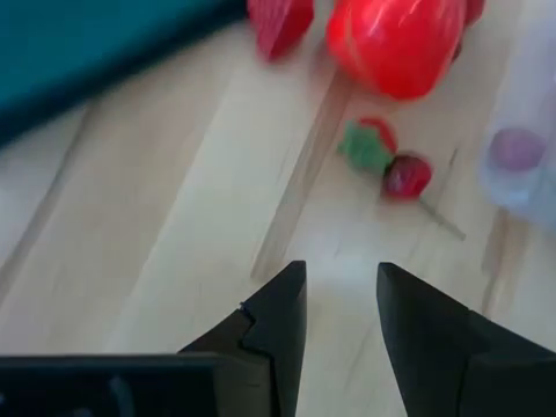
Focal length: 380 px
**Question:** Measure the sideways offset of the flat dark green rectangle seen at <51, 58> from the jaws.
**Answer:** left 11.6 cm

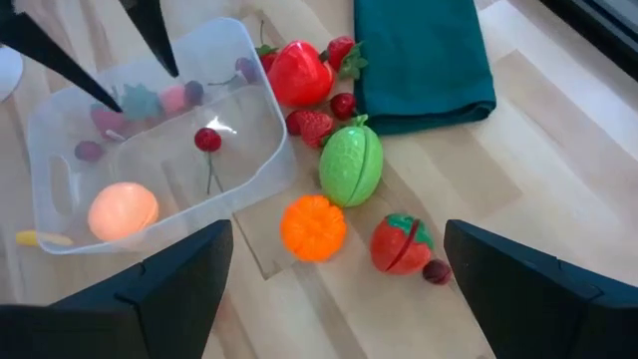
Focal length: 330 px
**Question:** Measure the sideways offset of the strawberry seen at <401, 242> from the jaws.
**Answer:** right 4.8 cm

